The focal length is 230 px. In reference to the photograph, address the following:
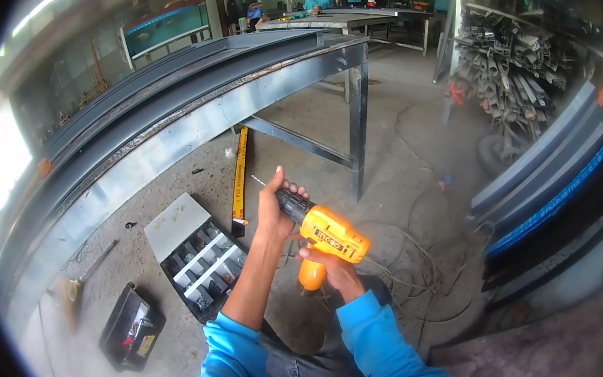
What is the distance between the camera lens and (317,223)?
36.5 cm

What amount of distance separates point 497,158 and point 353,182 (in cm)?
90.1

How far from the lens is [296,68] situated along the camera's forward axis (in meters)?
0.484

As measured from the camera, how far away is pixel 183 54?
85.3 cm

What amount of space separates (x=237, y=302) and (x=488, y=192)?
1.162 metres

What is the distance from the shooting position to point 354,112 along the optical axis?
0.793m

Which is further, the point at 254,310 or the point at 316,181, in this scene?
the point at 316,181

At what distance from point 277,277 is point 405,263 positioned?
54.9cm

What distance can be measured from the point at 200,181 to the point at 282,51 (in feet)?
4.009

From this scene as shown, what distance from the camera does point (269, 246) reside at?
37.2 cm

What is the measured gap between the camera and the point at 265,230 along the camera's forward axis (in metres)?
0.376

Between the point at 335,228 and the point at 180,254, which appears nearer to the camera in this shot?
the point at 335,228

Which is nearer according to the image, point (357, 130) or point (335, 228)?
point (335, 228)

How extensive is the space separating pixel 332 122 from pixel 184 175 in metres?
1.200

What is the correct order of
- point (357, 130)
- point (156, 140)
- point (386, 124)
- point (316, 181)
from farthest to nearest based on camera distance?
point (386, 124), point (316, 181), point (357, 130), point (156, 140)

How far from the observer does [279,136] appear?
22.95 inches

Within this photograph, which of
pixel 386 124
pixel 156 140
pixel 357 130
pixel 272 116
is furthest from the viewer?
pixel 272 116

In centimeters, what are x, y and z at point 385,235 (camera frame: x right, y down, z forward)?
(38.1, 21.8, 97.7)

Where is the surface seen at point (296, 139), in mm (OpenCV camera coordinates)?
(-16, -139, 642)

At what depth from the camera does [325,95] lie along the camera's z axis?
213.8cm

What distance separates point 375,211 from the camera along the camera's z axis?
1080 millimetres

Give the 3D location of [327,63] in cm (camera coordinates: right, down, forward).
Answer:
(6.5, -33.7, 54.8)

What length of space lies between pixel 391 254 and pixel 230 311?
77.0cm
